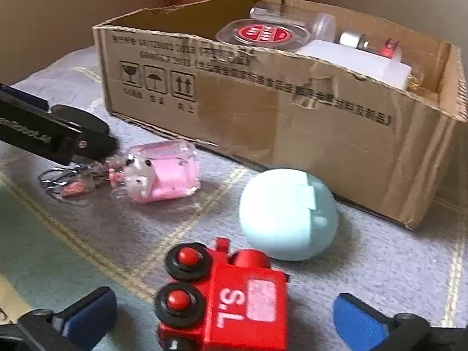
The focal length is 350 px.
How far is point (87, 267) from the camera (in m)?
0.17
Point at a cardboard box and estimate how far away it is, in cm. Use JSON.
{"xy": [285, 100], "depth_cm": 18.3}
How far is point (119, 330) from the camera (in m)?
0.14
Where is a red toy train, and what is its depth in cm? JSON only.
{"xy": [229, 313], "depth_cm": 11.3}
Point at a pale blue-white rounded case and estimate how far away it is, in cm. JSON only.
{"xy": [290, 214], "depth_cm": 16.8}
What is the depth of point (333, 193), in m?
0.20
